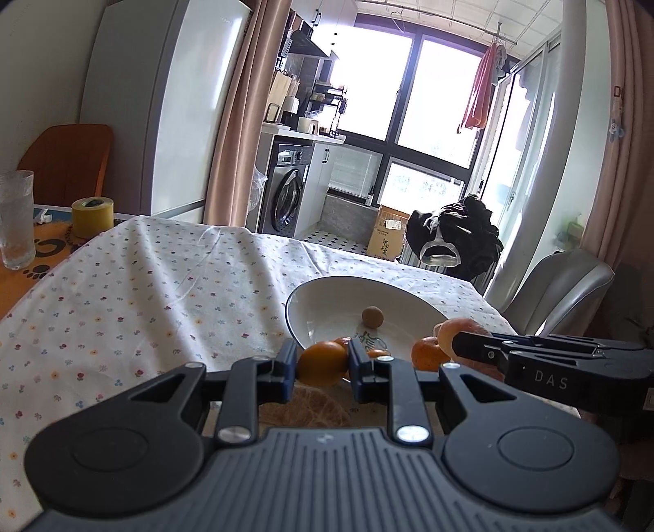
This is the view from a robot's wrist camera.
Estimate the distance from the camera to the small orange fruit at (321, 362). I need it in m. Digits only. 0.13
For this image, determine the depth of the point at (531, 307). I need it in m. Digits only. 1.08
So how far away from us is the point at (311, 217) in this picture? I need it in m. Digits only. 2.67
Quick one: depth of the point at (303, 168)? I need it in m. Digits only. 2.05
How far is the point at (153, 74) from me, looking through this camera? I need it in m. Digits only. 0.70
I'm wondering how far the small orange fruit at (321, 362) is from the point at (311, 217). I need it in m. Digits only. 2.60
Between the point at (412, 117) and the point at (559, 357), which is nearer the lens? point at (559, 357)
